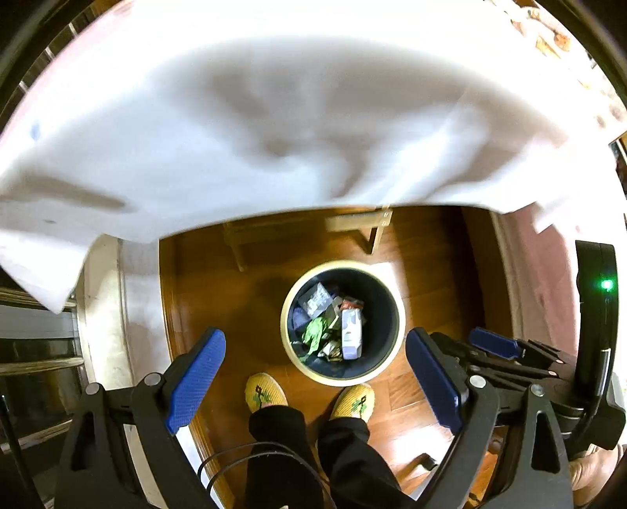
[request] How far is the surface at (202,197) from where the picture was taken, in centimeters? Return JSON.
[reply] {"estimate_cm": 13.7}
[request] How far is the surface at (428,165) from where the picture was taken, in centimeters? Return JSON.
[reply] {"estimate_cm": 13.0}
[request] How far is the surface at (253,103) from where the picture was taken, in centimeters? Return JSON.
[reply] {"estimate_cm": 7.3}
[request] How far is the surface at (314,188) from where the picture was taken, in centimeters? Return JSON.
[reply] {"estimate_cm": 15.2}
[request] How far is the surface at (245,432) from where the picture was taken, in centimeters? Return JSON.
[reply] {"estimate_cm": 59.6}
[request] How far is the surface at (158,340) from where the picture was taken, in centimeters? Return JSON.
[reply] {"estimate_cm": 49.4}
